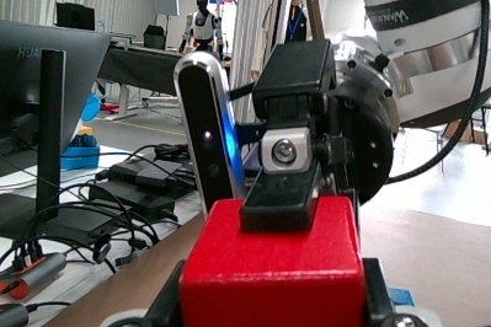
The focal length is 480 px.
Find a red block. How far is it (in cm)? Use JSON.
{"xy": [272, 301], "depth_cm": 12.5}
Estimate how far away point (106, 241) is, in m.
0.791
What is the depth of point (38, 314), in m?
0.643
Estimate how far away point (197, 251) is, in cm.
13.8
